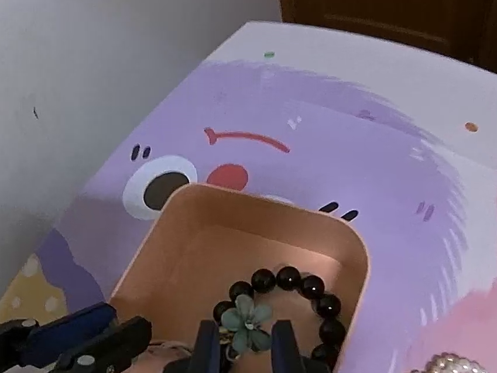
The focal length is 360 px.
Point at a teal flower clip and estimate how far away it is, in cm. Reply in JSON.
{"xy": [244, 319], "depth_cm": 12.9}
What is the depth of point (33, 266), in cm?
27.4
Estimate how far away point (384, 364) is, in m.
0.189
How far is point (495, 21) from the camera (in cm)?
84.3
